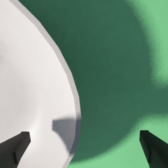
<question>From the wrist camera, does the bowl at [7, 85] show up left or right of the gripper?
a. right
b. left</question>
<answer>b. left</answer>
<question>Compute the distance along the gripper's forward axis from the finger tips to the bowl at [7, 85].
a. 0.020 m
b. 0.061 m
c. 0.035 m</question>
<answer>a. 0.020 m</answer>
